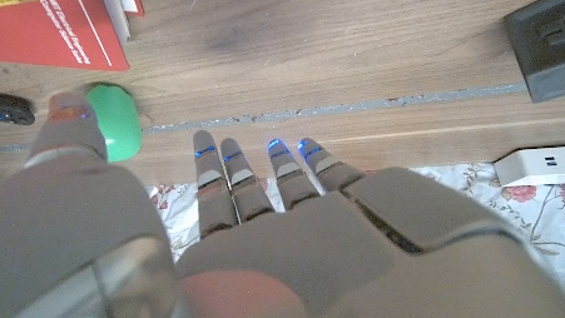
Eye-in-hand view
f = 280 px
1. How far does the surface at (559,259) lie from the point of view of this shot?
About 51.1 cm.
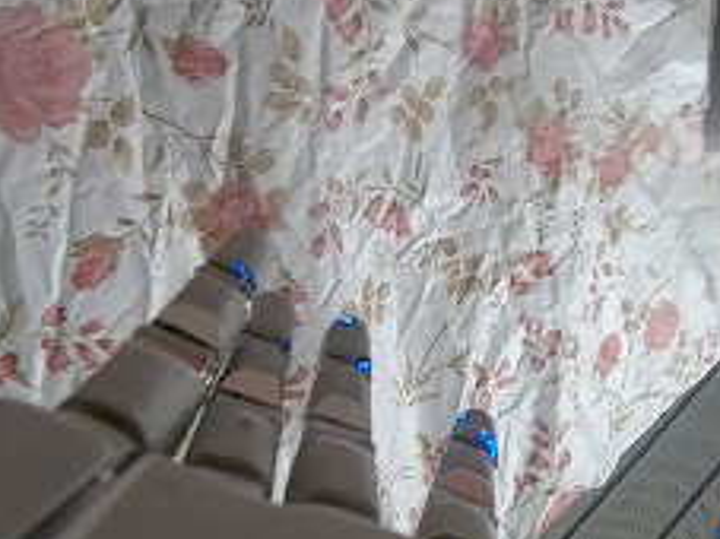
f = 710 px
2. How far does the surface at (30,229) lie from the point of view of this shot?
About 54.0 cm.
